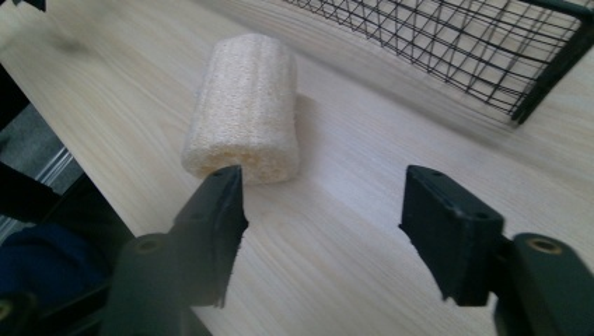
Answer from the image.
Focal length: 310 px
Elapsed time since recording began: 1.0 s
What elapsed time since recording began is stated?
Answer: The stated elapsed time since recording began is 1.0 s.
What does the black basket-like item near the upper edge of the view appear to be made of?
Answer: It appears to be made of metal wire.
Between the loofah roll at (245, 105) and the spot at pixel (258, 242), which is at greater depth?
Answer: The spot at pixel (258, 242)
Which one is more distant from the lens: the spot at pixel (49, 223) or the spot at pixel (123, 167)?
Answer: The spot at pixel (49, 223)
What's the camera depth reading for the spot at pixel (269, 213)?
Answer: 195 millimetres
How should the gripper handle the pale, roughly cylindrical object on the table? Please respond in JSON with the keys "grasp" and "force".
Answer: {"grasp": "close the jaws on opposite sides of its body", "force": "gentle to moderate, to avoid crushing it"}
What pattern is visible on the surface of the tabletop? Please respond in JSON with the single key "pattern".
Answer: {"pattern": "light wood grain"}
